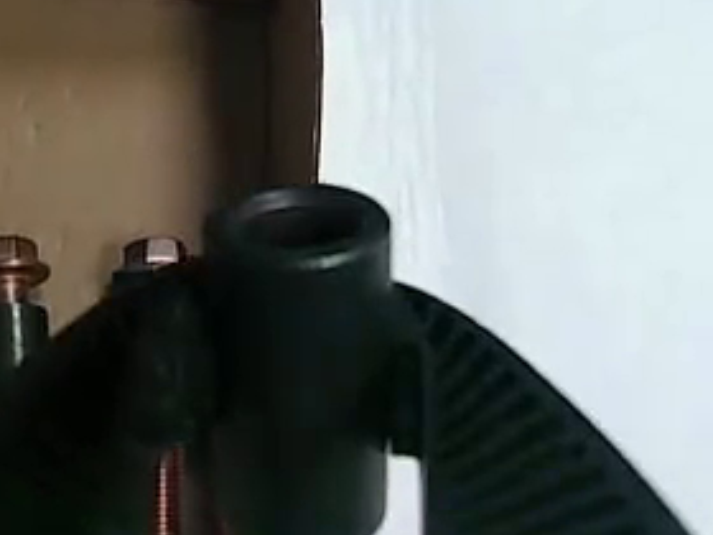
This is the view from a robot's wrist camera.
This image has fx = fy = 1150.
Out of pixel (x=332, y=447) and pixel (x=164, y=98), which is closer in?

Pixel (x=332, y=447)

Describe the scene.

A dark, hollow, round piece stands upright in the middle, with black ribbed gripper fingers on either side of it. To the left, shiny reddish hex-headed bolts are seen against a brown background. The right side is mostly a plain pale surface.

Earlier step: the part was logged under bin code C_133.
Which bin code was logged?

The part was logged under bin code C_133.

how far away is pixel (x=230, y=368) from the sleeve @ (x=304, y=411)
Measure in centimeters.

About 0.9 cm

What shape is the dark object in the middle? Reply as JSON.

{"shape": "hollow cylinder"}

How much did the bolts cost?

Can't tell from the photo.

